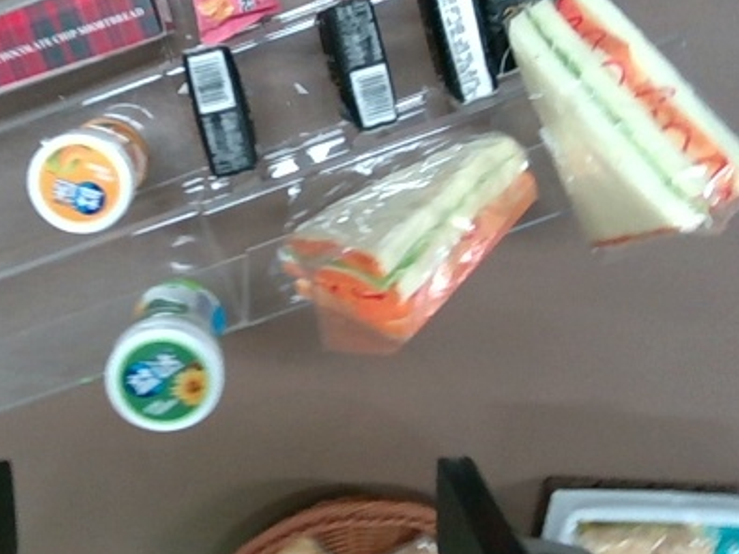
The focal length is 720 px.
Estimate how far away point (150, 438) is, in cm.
61.0
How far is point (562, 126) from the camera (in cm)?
36.7
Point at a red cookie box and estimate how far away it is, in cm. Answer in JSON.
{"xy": [75, 25], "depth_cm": 42.3}
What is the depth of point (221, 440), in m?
0.61
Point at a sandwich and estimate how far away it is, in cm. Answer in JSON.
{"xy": [650, 165], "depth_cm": 32.5}
